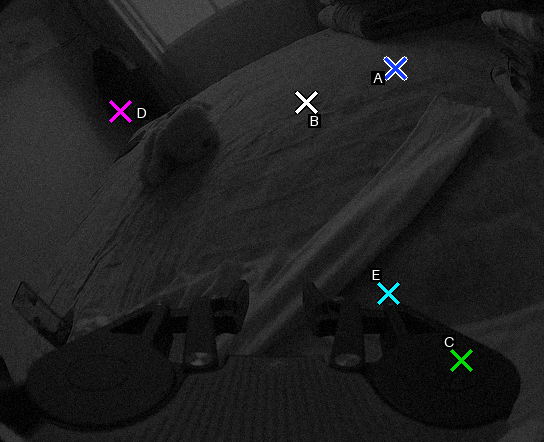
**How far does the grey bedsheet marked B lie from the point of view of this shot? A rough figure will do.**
45cm

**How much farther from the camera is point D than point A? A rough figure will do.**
161cm

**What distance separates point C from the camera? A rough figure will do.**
5cm

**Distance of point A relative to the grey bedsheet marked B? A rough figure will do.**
20cm

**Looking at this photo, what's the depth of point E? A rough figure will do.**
16cm

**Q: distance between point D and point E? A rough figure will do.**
269cm

